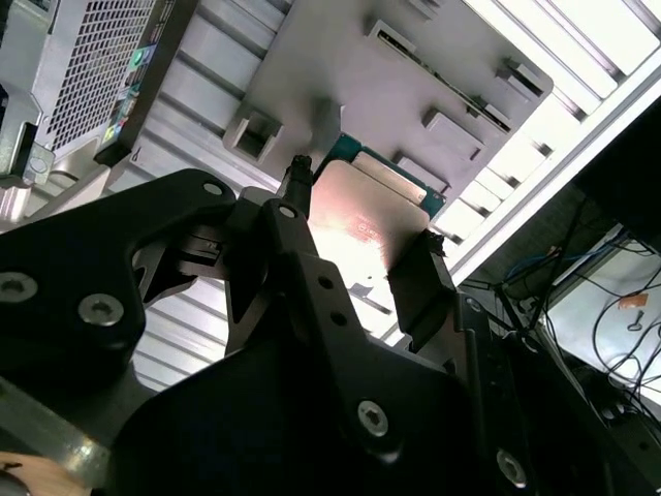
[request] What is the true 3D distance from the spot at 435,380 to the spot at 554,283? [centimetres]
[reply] 129.8cm
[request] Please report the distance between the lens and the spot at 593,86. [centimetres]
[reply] 35.0cm
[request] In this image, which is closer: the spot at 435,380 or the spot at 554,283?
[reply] the spot at 435,380
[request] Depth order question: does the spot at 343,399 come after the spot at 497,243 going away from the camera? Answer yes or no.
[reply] no
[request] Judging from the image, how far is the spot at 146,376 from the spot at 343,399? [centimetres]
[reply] 57.4cm
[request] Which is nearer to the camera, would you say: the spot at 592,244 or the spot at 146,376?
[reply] the spot at 146,376
